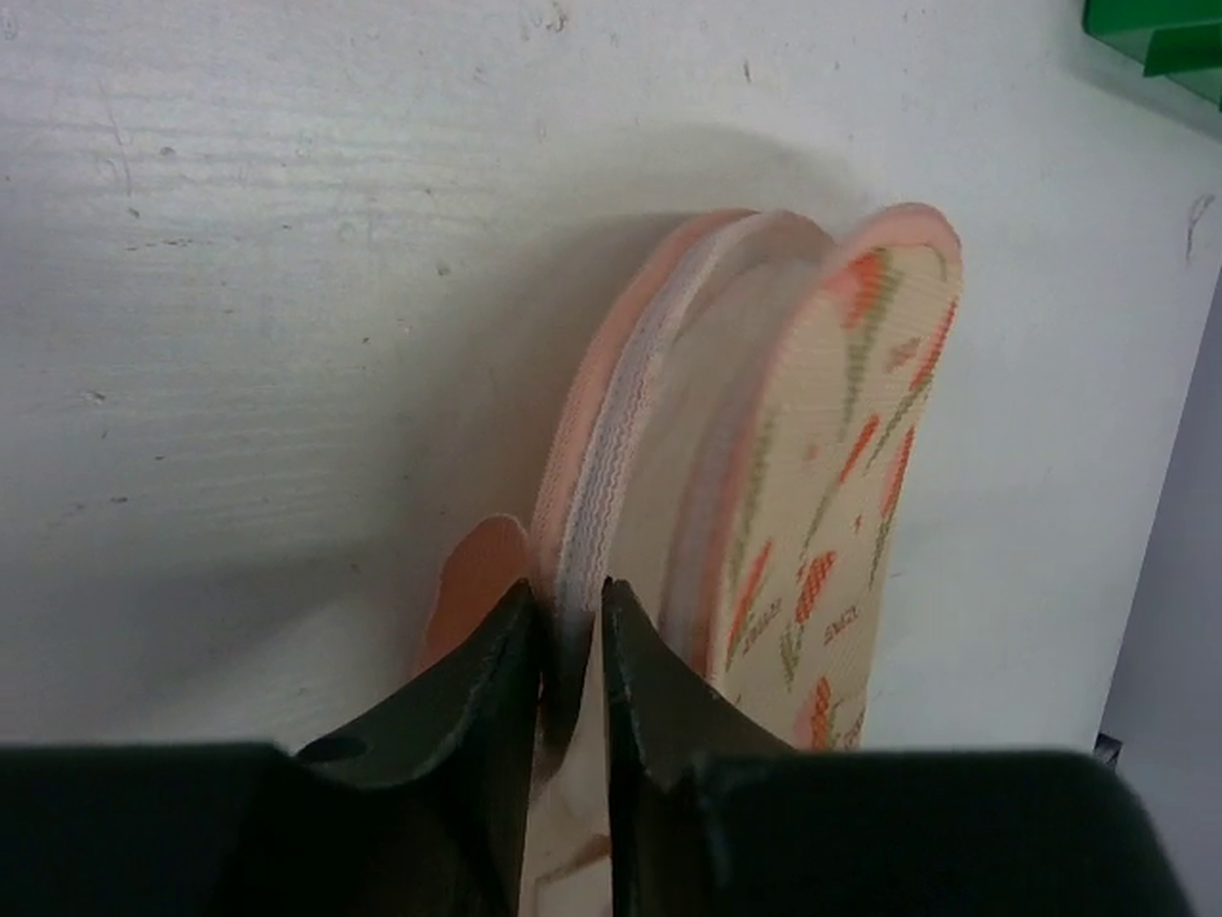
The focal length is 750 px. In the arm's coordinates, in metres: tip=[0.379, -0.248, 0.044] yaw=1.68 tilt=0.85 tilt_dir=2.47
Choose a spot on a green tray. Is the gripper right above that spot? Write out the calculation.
Green tray: at (1173, 37)
Spot straight below the gripper: (529, 557)
Error right in the picture: about 0.311 m
Error up in the picture: about 0.152 m
Picture right, in the arm's axes = (cos(yaw), sin(yaw)) = (cos(1.68), sin(1.68)) = (-0.109, 0.994)
Picture up, in the arm's axes = (-sin(yaw), cos(yaw)) = (-0.994, -0.109)
Move = error right * picture right + error up * picture up = 0.311 * (-0.109, 0.994) + 0.152 * (-0.994, -0.109) = (-0.185, 0.293) m
Target = tip + move = (0.379, -0.248) + (-0.185, 0.293) = (0.194, 0.045) m
Length of the move = sqrt((-0.185)^2 + 0.293^2) = 0.347 m
Lined up (within 0.02 m)? 0.347 >= 0.02, so no
